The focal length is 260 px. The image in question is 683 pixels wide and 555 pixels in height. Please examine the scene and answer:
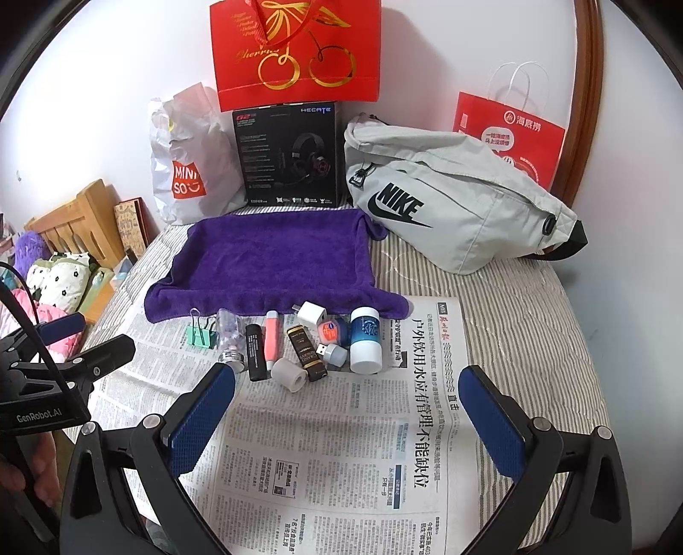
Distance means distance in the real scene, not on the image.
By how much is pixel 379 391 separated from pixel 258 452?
0.151 m

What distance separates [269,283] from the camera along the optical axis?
392 mm

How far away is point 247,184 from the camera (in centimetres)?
52.2

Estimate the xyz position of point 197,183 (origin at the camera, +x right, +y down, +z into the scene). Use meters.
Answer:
(-0.301, -0.214, 0.436)

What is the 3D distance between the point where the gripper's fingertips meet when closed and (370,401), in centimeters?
16.8

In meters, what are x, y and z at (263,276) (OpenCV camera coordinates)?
(-0.133, -0.021, 0.402)

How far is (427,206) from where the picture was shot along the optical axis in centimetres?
37.7

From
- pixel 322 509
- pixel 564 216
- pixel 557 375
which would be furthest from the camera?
pixel 564 216

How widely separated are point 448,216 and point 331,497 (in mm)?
383

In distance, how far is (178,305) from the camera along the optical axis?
0.342 metres

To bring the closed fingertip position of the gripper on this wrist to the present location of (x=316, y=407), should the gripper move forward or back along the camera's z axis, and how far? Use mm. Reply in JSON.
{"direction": "forward", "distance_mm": 135}

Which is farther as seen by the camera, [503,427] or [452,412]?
[452,412]

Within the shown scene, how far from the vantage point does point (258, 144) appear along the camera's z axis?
45.1 centimetres

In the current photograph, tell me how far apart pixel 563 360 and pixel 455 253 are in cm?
24.7

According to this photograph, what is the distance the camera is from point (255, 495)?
0.191m

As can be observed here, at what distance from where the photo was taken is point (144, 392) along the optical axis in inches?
9.82

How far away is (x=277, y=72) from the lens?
334mm

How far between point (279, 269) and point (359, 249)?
0.131 m

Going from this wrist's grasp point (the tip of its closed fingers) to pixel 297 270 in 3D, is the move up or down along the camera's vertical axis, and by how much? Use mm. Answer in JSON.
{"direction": "up", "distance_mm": 69}

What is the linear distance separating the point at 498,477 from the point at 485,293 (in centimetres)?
27.7

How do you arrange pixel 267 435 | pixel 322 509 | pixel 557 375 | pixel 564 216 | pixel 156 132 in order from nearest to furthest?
pixel 322 509
pixel 267 435
pixel 557 375
pixel 564 216
pixel 156 132

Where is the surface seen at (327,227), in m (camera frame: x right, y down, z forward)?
(-0.036, -0.116, 0.476)

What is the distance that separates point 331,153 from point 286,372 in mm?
404

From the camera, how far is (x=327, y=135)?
1.424ft

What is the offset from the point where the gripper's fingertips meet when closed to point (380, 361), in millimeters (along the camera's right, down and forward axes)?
(36, 42, 152)

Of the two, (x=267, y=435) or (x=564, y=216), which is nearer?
(x=267, y=435)

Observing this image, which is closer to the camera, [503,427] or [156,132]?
[503,427]
